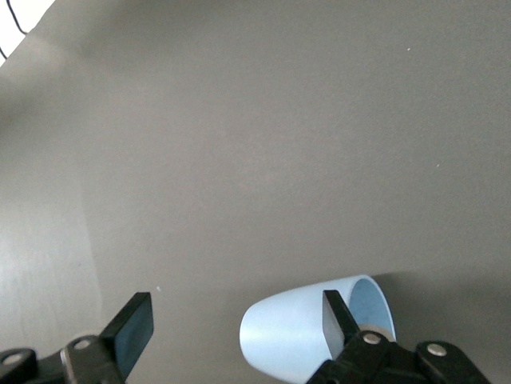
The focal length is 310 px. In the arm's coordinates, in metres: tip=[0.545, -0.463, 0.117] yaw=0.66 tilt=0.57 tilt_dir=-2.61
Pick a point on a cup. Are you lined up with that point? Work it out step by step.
Cup: pixel (300, 331)
Going straight down, the gripper lands at: (323, 263)
Offset right in the picture: about 0.022 m (measured in the arm's xy plane; from this camera angle, the point appears left of the landing spot)
Offset up in the picture: about -0.018 m
Picture right, in the arm's axes = (cos(yaw), sin(yaw)) = (cos(0.66), sin(0.66)) = (0.790, 0.613)
Picture up, in the arm's axes = (-sin(yaw), cos(yaw)) = (-0.613, 0.790)
Move = offset right * picture right + offset up * picture up = 0.022 * (0.790, 0.613) + (-0.018) * (-0.613, 0.790) = (0.028, -0.001) m
Target = tip + move = (0.545, -0.463) + (0.028, -0.001) = (0.573, -0.464) m
Distance to move = sqrt(0.028^2 + (-0.001)^2) = 0.028 m
Lined up (within 0.02 m)? 0.028 >= 0.02, so no
